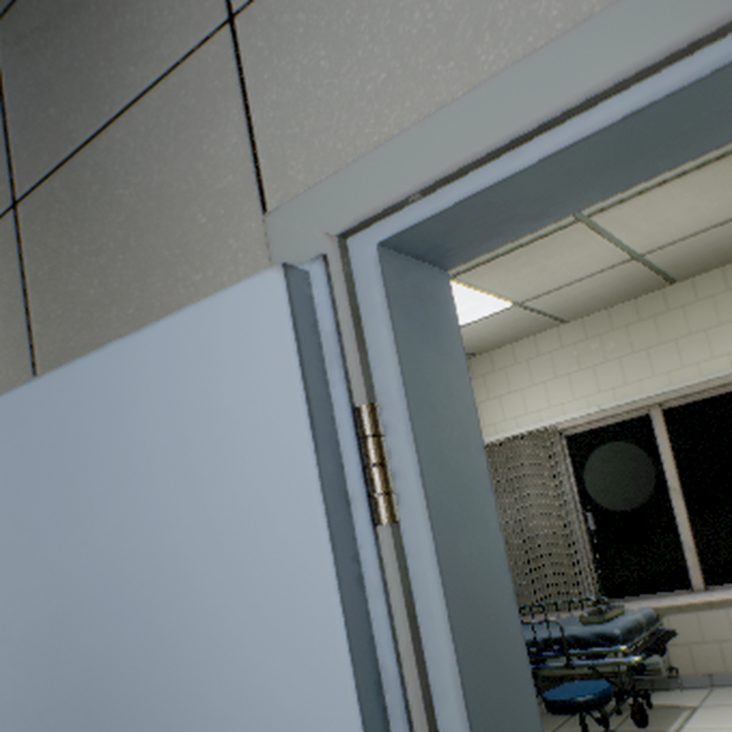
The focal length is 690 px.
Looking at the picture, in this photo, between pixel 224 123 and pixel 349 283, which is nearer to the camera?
pixel 349 283

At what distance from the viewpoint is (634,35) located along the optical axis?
2.71 ft

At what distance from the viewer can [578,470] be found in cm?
614

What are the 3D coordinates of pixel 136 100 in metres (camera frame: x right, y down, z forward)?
(-0.45, -0.53, 1.56)

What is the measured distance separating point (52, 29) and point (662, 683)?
5798 millimetres

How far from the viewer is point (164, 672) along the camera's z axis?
3.73ft

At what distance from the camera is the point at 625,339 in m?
5.80

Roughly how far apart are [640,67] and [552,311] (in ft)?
16.6

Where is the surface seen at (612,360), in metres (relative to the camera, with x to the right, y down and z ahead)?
(2.20, -0.04, 5.86)

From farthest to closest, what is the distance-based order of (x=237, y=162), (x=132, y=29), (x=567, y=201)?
(x=132, y=29) → (x=237, y=162) → (x=567, y=201)

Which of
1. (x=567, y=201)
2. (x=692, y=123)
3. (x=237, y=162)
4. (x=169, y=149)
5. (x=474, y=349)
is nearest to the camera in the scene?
(x=692, y=123)

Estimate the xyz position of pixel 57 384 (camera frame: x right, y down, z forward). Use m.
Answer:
(-0.56, 0.04, 1.38)

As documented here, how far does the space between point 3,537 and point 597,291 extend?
4.83 m

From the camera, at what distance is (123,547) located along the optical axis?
4.02 feet

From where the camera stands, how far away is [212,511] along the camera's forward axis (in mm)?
1113

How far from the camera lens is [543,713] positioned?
5387 mm

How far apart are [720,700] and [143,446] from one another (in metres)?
5.13

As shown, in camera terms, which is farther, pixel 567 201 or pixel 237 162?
pixel 237 162

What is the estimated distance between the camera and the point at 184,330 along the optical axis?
1.19 meters

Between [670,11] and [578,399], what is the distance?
551cm

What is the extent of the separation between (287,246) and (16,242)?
0.97m

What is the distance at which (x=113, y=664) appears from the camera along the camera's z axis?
47.7 inches

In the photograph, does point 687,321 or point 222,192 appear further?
point 687,321
